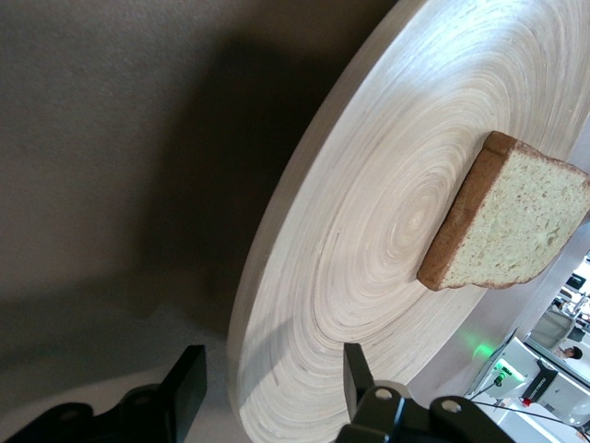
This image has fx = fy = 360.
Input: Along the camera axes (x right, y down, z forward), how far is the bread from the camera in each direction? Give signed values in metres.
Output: (0.155, -0.003, 0.257)
